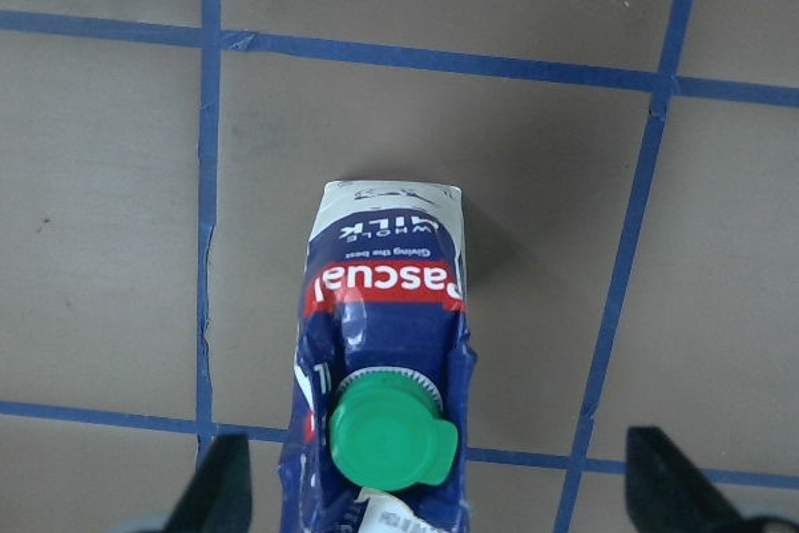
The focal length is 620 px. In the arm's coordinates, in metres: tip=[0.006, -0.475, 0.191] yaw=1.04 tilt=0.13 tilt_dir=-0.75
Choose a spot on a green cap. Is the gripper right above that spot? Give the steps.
Green cap: pixel (392, 443)
Going straight down, the gripper lands at: (432, 431)
Gap right in the image ≈ -0.010 m
Gap up in the image ≈ -0.004 m
Image right, in the arm's axes = (cos(yaw), sin(yaw)) = (cos(1.04), sin(1.04)) = (0.506, 0.862)
Image up, in the arm's axes = (-sin(yaw), cos(yaw)) = (-0.862, 0.506)
Move = gap right · image right + gap up · image up = -0.010 · (0.506, 0.862) + (-0.004) · (-0.862, 0.506) = (-0.002, -0.011) m
Goal = tip + move = (0.006, -0.475) + (-0.002, -0.011) = (0.004, -0.486) m
Distance to move = √((-0.002)² + (-0.011)²) = 0.011 m
Lined up (within 0.02 m)? 0.011 < 0.02, so yes
